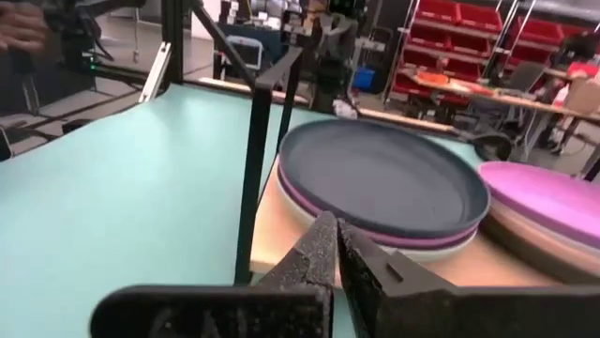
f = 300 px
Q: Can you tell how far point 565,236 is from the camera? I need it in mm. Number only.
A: 238
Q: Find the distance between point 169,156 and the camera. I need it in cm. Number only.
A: 43.2
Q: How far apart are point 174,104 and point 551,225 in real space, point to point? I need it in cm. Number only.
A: 61.9
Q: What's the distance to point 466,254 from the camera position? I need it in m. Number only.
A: 0.282
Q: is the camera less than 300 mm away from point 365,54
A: no
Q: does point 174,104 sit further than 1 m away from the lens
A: no
